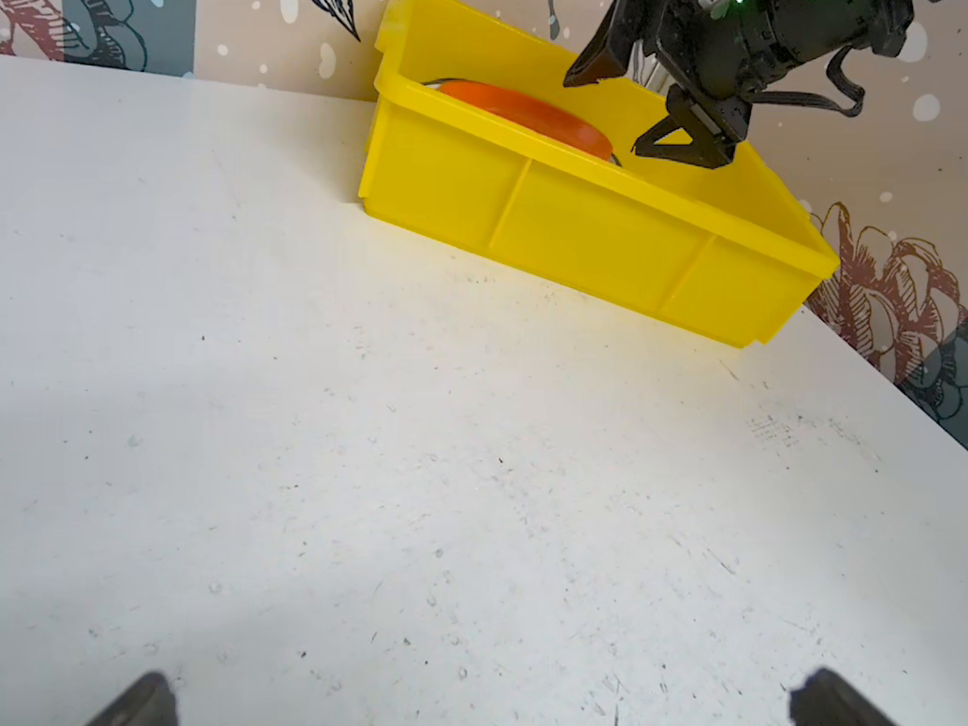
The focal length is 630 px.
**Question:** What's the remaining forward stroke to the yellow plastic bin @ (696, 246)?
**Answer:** Around 38.0 centimetres to go.

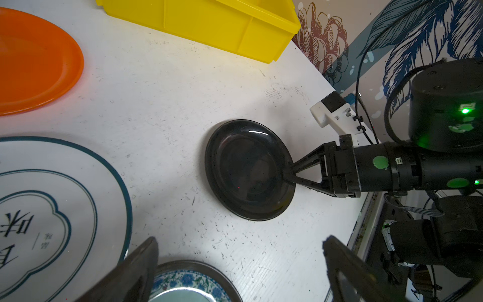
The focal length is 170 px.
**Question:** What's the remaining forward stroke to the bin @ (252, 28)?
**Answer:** Around 33.2 centimetres to go.

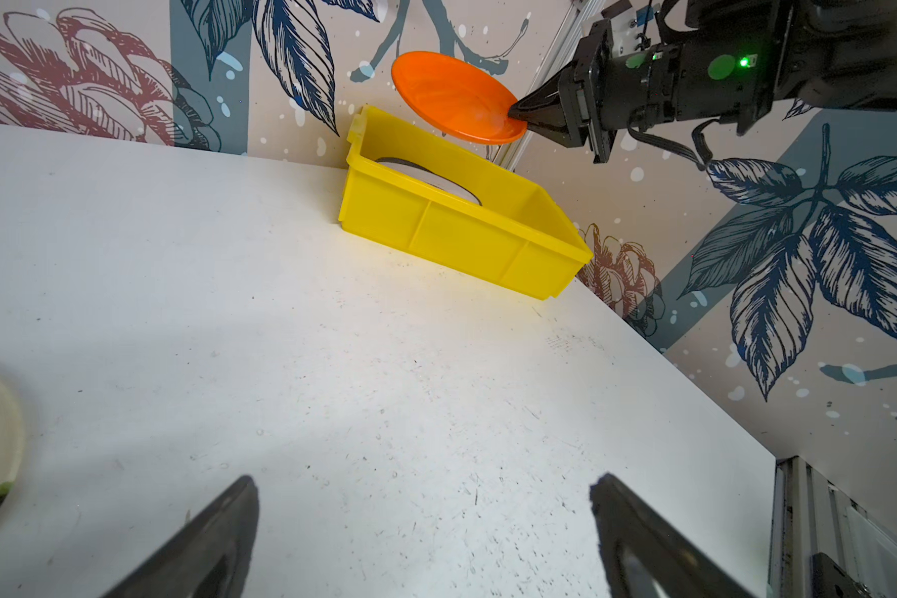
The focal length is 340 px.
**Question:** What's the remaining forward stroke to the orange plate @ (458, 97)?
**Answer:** Around 35.1 centimetres to go.

